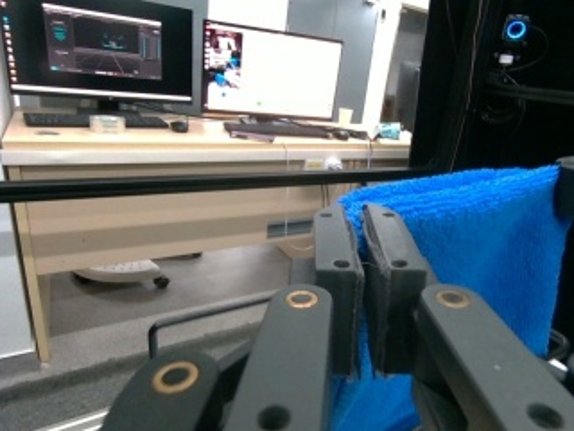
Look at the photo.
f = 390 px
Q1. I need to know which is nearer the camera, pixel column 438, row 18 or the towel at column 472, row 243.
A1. the towel at column 472, row 243

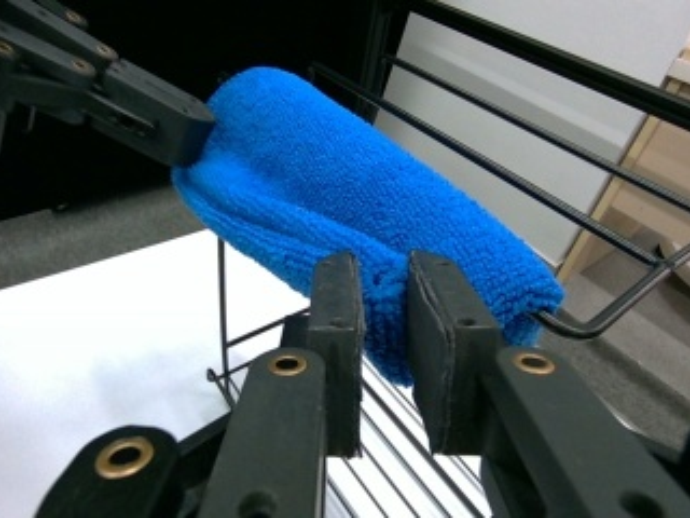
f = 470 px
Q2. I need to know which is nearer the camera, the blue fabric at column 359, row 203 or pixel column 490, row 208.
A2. the blue fabric at column 359, row 203

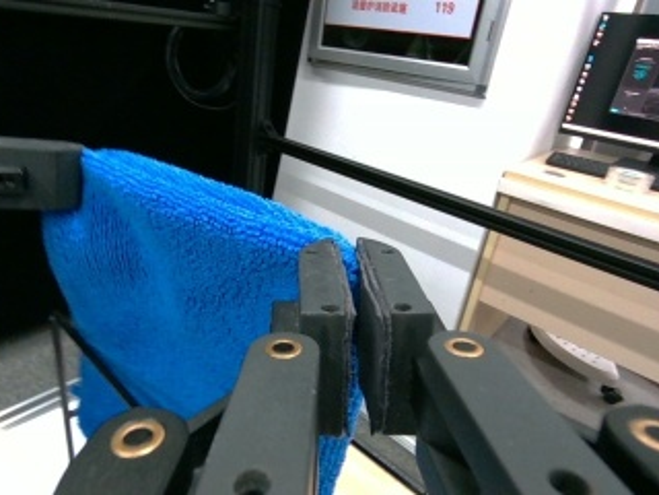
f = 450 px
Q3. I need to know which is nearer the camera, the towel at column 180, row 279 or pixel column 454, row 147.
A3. the towel at column 180, row 279

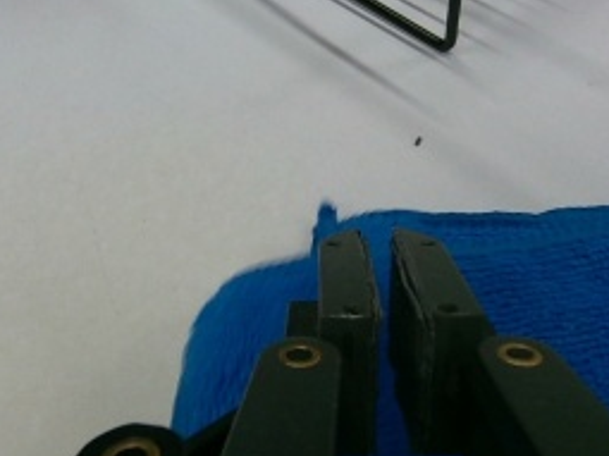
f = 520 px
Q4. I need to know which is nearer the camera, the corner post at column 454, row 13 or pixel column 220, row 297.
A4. pixel column 220, row 297

